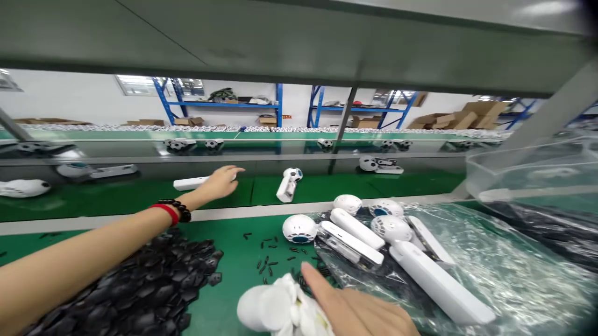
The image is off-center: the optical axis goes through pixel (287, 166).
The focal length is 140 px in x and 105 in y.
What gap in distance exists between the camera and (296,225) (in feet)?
0.853

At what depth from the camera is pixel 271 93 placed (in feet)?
9.037

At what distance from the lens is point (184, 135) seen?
3.807 metres

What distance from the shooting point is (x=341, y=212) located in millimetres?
308

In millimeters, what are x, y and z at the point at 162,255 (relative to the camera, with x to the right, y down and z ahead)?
(-213, 201, 247)

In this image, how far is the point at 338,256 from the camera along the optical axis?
0.845ft

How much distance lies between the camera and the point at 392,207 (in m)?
0.319

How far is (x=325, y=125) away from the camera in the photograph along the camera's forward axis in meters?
3.221

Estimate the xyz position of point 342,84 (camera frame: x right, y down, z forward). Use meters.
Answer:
(0.349, -0.685, 0.908)

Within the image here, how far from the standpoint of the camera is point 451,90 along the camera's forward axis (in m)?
0.927

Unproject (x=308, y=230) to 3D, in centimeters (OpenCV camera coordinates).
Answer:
(3.7, 14.8, 25.5)

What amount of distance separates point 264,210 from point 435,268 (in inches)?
12.48

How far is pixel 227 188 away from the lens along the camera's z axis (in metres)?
0.337

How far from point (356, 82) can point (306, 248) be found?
1.158 m

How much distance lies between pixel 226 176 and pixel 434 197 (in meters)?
0.611
